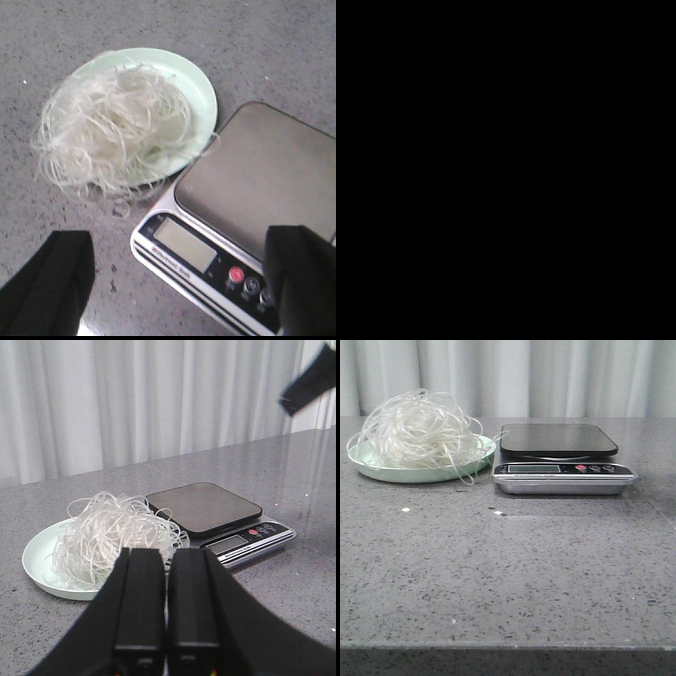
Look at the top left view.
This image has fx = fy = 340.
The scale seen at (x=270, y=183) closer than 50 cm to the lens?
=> yep
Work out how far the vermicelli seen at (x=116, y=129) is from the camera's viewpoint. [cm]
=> 32.2 cm
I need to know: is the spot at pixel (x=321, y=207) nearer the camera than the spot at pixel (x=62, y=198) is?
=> yep
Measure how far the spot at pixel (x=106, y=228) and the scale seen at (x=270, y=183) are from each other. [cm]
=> 16.5 cm
